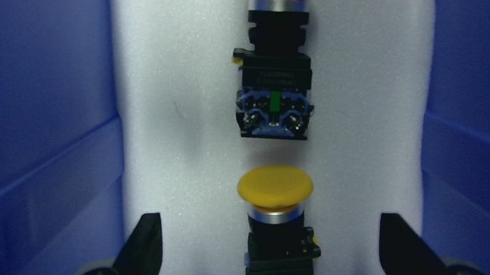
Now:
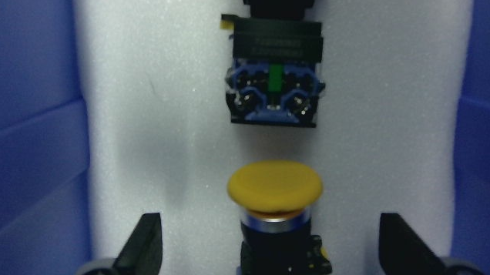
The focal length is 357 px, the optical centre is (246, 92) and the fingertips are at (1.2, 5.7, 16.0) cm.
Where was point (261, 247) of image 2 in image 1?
[264, 236]
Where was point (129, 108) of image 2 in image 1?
[156, 124]
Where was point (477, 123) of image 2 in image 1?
[440, 134]
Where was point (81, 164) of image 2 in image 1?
[117, 171]
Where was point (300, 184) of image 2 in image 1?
[295, 185]
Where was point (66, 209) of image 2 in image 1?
[107, 208]
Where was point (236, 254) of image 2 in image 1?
[244, 243]
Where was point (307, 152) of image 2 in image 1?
[301, 158]
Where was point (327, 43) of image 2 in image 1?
[316, 70]
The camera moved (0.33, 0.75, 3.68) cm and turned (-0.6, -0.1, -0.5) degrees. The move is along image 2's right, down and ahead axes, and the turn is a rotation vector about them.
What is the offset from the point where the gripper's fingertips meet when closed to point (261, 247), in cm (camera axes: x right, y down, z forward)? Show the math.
Match in image 1: (264, 236)
Lens distortion: small, but there's too little parallax to triangulate reliably
Depth ~ 13.9 cm
Right of the camera = (x - centre x) * depth / focal length = (261 - 246) * 13.9 / 357 = 0.6 cm
Down from the camera = (y - centre y) * depth / focal length = (247 - 92) * 13.9 / 357 = 6.0 cm
Offset = (right, down, depth) - fingertips = (0.6, 6.0, 13.9) - (1.2, 5.7, 16.0) = (-0.6, 0.3, -2.1) cm
Between the fingers? yes
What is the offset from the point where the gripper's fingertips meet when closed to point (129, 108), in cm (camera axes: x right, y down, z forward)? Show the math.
Match in image 1: (156, 124)
Lens distortion: small
With the camera's turn undone = (156, 124) rotated by (0.6, 0.1, 0.5) degrees = (156, 119)
Parallax in x = 156 - 129 = 27 px
Pixels from centre = 156 - 246 = -90 px
Depth = (focal length * move right - pixels from centre * move ahead) / parallax = (357 * 0.33 - (-90) * 3.68) / 27 = (117.81 - (-331.2)) / 27 = 449.01 / 27 = 16.6 cm
Right of the camera = (x - centre x) * depth / focal length = (129 - 246) * 16.6 / 357 = -5.4 cm
Down from the camera = (y - centre y) * depth / focal length = (108 - 92) * 16.6 / 357 = 0.7 cm
Offset = (right, down, depth) - fingertips = (-5.4, 0.7, 16.6) - (1.2, 5.7, 16.0) = (-6.6, -5.0, 0.6) cm
Between the fingers? no
